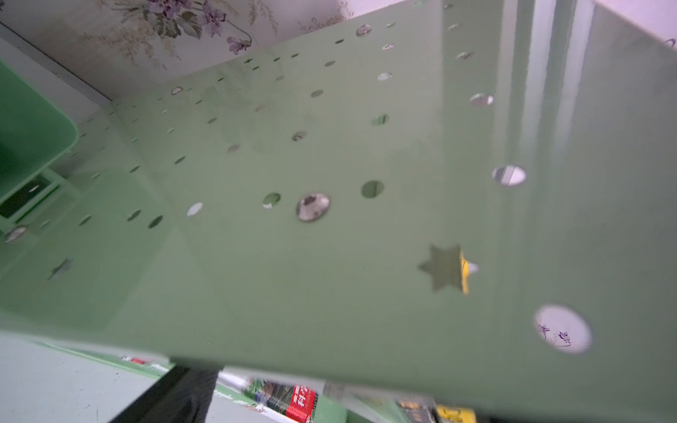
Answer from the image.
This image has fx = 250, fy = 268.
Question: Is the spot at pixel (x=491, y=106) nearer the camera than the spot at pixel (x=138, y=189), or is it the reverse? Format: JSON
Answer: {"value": "spot at pixel (x=491, y=106)"}

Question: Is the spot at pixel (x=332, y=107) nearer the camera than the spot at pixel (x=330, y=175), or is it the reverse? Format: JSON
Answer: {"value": "spot at pixel (x=330, y=175)"}

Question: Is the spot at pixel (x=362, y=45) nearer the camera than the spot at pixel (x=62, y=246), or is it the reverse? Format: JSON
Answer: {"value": "spot at pixel (x=62, y=246)"}

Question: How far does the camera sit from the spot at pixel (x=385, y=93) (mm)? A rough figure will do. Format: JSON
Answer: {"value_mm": 90}

